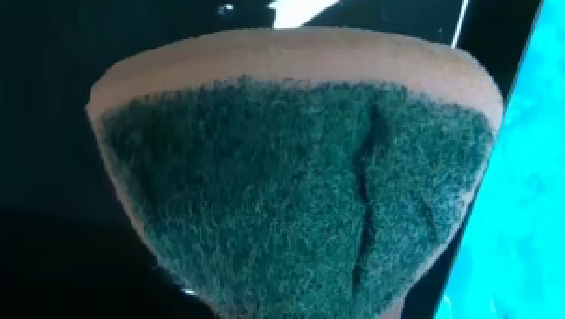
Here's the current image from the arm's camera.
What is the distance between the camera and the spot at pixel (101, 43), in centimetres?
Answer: ~21.7 centimetres.
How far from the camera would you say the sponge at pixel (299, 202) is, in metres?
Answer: ~0.072 metres.
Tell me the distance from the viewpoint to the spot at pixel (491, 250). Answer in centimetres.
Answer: ~25.6 centimetres.
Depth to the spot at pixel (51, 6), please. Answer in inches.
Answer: ~8.3 inches.
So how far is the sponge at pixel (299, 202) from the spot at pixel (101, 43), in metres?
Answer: ~0.166 metres.
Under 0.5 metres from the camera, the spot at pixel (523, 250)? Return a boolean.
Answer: True
